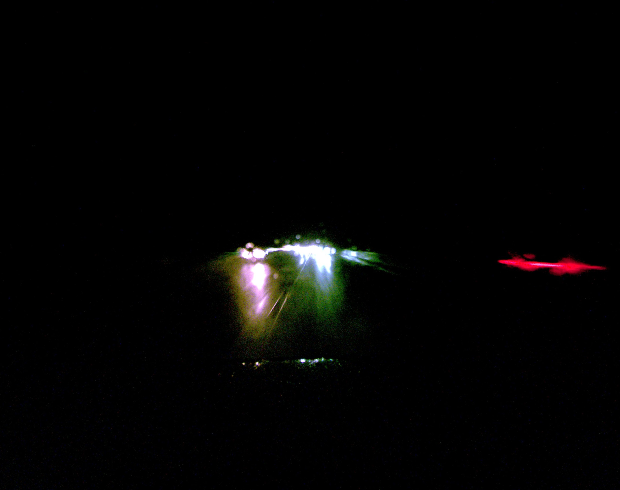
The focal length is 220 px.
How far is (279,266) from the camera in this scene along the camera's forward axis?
1779 centimetres

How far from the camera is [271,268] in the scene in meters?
16.1

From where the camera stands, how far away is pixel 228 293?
7.98 meters

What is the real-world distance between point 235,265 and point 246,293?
1264 cm

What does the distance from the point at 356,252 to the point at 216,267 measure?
43.4 ft

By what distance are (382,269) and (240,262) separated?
1579 cm

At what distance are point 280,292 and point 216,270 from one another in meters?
9.95

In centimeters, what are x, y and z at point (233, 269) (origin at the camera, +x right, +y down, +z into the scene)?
(-583, 168, 1638)

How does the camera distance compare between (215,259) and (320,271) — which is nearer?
(320,271)

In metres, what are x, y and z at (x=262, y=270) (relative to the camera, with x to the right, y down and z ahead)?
(-3.35, 1.59, 14.96)

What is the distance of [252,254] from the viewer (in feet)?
77.6

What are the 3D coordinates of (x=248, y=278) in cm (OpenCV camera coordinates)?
(-330, 164, 1143)

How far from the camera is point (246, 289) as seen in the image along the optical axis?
8662 millimetres

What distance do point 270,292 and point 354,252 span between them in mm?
16553

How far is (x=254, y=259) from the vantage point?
23600mm

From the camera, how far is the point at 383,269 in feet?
41.6

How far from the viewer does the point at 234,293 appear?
793cm

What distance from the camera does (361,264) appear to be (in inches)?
672

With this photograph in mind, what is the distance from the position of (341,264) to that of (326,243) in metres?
14.1
